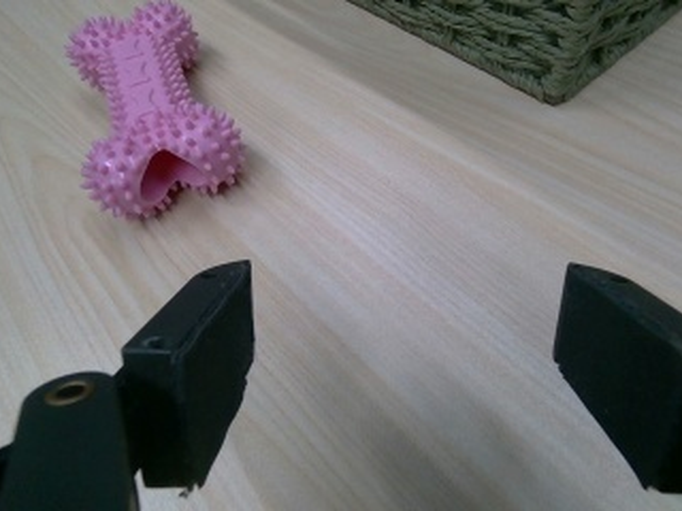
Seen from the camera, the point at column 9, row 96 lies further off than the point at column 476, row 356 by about 11 centimetres.
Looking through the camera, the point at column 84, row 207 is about 19 centimetres away.
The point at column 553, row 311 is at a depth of 14 centimetres.
